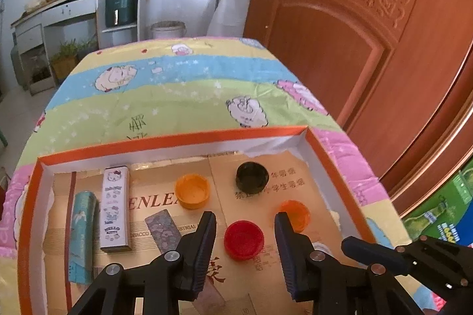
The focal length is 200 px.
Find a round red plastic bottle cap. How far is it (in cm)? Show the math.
Location: (243, 240)
Edges: (223, 240), (264, 240)
Size in pixels = 264 − 223 = 41 px
Real size ≈ 3.1 cm
Depth = focal length × real size / size in pixels = 200 × 3.1 / 41 = 15.1 cm
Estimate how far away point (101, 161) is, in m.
0.16
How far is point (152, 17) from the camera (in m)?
1.35
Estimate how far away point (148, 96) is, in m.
0.26
